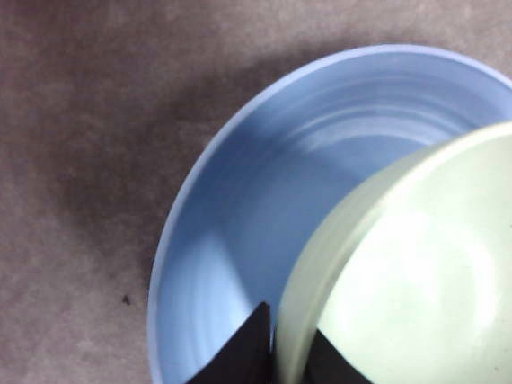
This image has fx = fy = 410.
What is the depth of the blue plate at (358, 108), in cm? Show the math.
True span ≈ 15.0 cm
Edge pixels: (150, 292), (467, 58)
Apparent span = √((467 - 150)² + (292 - 58)²) = 394 px
Depth = focal length · true span / apparent span = 410 · 15.0 / 394 = 15.6 cm
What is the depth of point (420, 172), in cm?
8.6
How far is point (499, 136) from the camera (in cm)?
9.6
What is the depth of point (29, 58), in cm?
14.6
